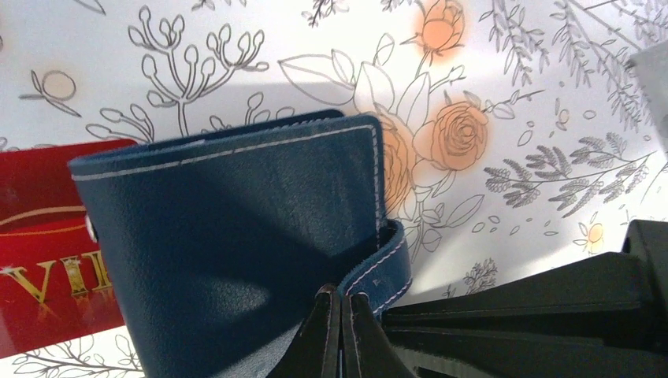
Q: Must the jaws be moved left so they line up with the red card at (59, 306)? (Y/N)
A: Y
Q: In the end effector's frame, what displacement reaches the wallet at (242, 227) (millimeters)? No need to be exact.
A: 25 mm to the left / 26 mm up / 1 mm forward
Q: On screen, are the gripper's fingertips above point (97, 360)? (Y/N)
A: Y
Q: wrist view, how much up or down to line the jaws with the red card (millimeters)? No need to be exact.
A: 2 mm up
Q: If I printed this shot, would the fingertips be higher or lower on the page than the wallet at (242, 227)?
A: lower
